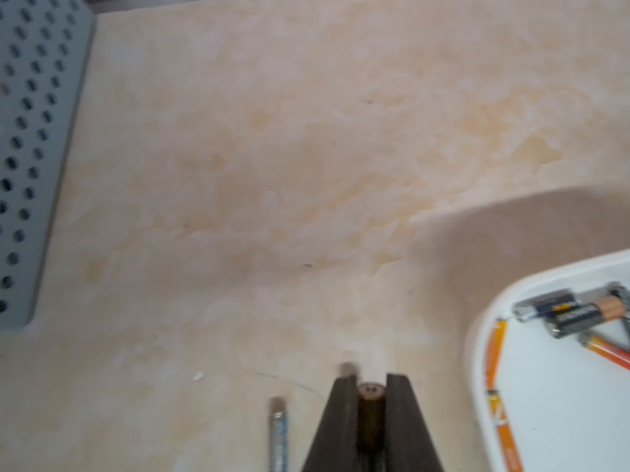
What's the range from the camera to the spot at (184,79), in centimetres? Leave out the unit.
29.6

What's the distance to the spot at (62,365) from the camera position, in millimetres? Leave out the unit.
255

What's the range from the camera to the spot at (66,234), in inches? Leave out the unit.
10.9

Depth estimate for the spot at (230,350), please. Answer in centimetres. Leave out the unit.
23.6

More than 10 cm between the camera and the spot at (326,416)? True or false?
false

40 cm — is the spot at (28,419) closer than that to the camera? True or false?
true

